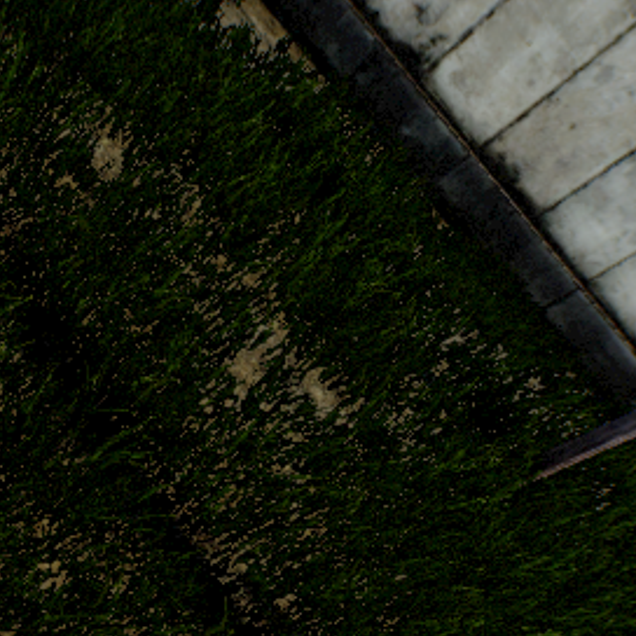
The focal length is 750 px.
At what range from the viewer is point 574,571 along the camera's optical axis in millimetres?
6989

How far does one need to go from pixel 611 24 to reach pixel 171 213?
6481mm

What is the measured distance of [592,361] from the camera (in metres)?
11.8

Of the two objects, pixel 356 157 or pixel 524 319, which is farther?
pixel 524 319

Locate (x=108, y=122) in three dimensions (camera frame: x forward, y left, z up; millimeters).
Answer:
(5957, 1690, 1510)

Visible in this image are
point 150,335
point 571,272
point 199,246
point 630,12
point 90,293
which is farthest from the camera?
point 571,272

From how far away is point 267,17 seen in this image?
1051 cm

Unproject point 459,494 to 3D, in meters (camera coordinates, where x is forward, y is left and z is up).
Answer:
(6.35, -1.12, -1.49)

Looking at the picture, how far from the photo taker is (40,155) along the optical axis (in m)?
4.93

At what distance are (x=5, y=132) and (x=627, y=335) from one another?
30.9ft

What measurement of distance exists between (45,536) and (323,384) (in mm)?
3387

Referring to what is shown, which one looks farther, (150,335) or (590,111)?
(590,111)

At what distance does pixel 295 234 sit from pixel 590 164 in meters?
5.11

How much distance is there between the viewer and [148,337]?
16.1 ft

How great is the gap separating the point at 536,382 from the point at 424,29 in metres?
4.74

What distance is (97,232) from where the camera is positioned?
16.1 feet

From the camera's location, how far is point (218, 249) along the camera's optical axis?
242 inches

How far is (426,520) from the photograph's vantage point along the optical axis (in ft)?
19.8

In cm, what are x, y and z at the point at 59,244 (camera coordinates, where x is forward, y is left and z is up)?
(460, 165, 45)

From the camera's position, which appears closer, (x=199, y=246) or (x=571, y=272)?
(x=199, y=246)

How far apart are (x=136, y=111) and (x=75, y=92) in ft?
2.72

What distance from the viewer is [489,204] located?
36.6 ft

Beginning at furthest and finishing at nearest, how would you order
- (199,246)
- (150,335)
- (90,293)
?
(199,246)
(150,335)
(90,293)
